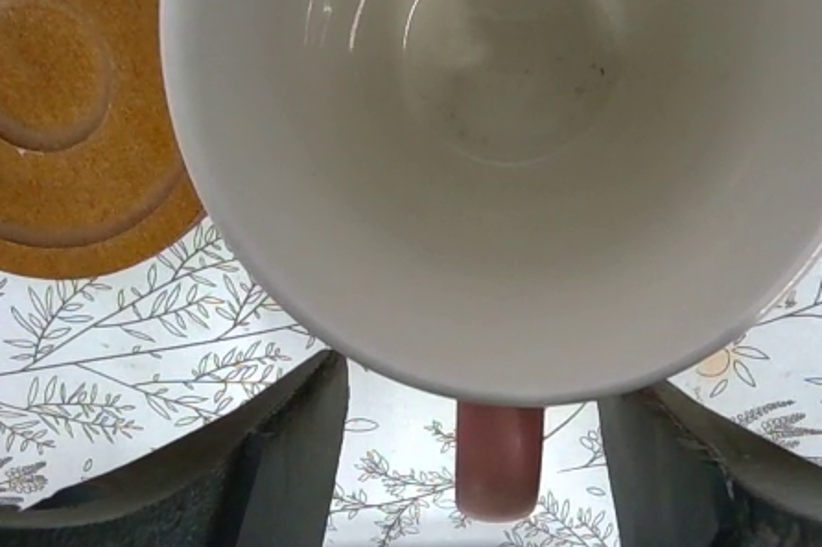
**Question:** Forward gap along the approach axis between gripper tips and the tan coaster at (32, 157)? Answer in m. Round it. Reply in plain English.
**Answer:** The axial distance from the jaws to the tan coaster at (32, 157) is 0.06 meters.

**Question:** teleop check: sideways distance from claw to the tan coaster at (32, 157)? Answer in m. Round it. Reply in plain English.
**Answer:** The lateral move that lines the hand up with the tan coaster at (32, 157) is 0.11 meters left.

